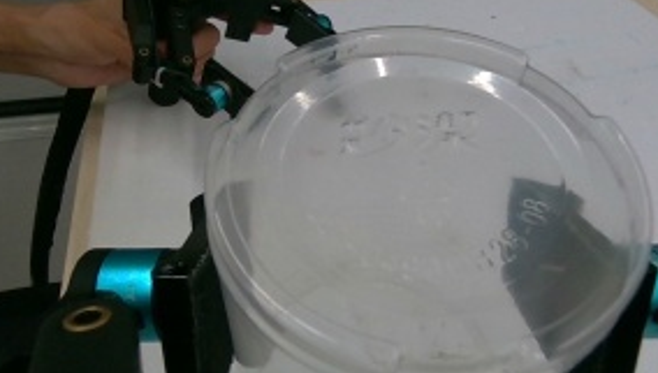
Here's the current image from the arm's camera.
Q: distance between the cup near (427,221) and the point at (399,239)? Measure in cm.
0.6 centimetres
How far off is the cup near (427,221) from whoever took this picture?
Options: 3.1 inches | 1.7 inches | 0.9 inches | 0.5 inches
3.1 inches
